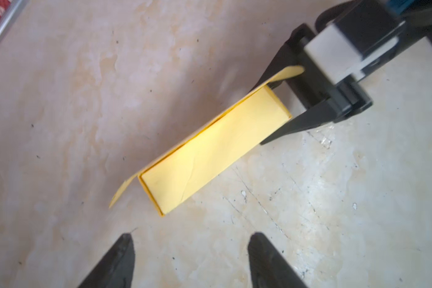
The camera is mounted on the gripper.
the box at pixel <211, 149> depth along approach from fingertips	0.10 metres.
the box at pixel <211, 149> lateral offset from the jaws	Right 0.02 metres.
